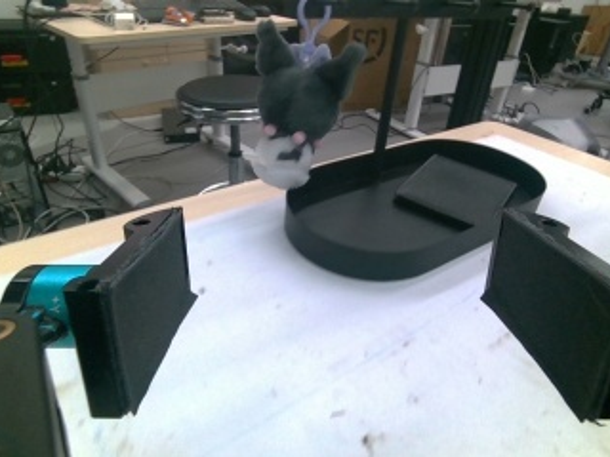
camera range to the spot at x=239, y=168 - 128.3 cm
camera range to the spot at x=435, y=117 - 254.6 cm
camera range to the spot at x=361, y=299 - 30.9 cm
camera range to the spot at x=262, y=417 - 22.7 cm
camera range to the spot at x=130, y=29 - 119.9 cm
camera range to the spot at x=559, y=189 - 48.1 cm
